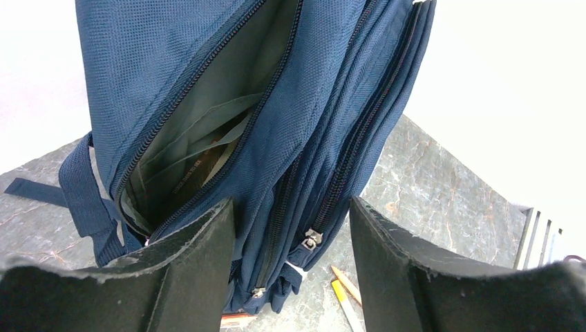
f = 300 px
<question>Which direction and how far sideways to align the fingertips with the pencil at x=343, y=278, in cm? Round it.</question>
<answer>7 to the right</answer>
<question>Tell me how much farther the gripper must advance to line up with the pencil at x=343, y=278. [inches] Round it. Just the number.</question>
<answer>3</answer>
